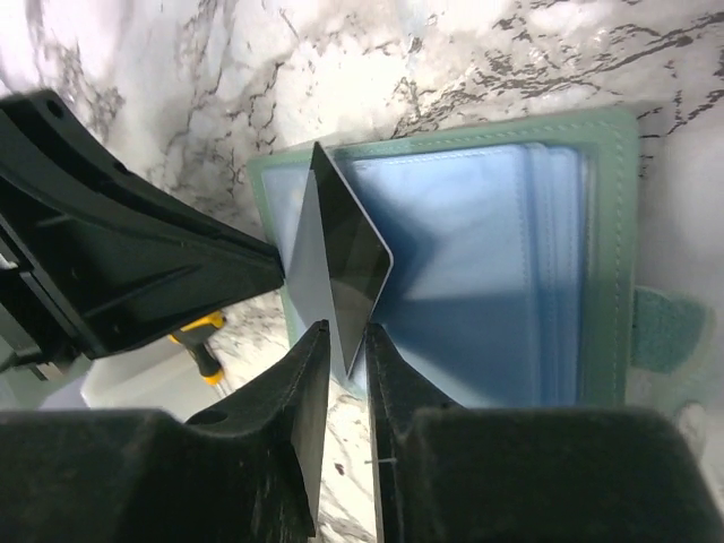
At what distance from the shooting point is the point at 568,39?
104 millimetres

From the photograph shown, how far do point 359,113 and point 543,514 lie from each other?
144 millimetres

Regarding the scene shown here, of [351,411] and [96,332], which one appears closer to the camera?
[96,332]

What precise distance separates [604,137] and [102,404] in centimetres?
33.0

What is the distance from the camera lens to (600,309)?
120 mm

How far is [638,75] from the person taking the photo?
0.320ft

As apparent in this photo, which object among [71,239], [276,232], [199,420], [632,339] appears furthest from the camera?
[276,232]

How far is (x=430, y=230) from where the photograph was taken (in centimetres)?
14.2

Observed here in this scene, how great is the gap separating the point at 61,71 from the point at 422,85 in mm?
309

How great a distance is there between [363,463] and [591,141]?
20.1 cm

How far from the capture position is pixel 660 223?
10.6 cm

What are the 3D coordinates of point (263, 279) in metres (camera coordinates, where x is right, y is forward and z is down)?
(-0.046, 0.199, 0.002)

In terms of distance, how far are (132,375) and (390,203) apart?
0.867 feet

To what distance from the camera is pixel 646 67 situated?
0.10 meters

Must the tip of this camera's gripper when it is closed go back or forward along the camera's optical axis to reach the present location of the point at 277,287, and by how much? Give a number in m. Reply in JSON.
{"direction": "forward", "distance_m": 0.054}

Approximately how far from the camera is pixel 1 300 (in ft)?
0.53

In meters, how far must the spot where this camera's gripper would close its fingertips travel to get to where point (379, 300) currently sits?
0.02

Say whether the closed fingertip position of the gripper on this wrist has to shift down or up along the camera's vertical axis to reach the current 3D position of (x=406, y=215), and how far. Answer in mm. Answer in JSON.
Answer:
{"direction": "up", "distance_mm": 39}

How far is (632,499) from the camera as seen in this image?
2.9 cm

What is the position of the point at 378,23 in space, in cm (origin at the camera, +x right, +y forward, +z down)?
(0.4, 13.5, -7.7)

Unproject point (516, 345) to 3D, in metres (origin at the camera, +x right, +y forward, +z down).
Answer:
(0.046, 0.136, 0.022)

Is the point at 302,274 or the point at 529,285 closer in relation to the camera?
the point at 529,285

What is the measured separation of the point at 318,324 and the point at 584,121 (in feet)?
0.31

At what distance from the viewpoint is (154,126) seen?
25.4 cm

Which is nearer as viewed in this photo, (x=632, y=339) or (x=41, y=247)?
(x=632, y=339)

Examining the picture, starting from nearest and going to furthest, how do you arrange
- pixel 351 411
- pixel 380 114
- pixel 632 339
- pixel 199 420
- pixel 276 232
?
pixel 199 420, pixel 632 339, pixel 380 114, pixel 276 232, pixel 351 411

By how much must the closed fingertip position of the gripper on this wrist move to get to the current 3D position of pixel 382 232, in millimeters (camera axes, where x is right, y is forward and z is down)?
(12, 7, -34)
